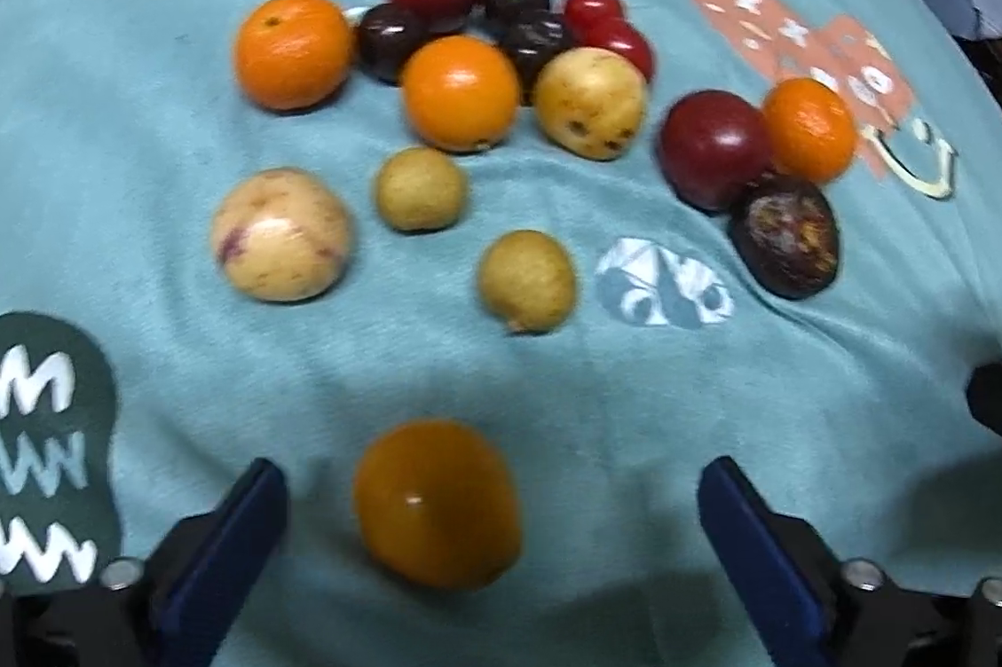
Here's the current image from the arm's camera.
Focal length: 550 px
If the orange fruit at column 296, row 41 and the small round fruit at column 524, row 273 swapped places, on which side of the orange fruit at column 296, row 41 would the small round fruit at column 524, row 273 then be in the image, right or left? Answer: Left
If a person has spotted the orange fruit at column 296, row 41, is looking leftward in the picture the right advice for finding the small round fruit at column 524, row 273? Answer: No
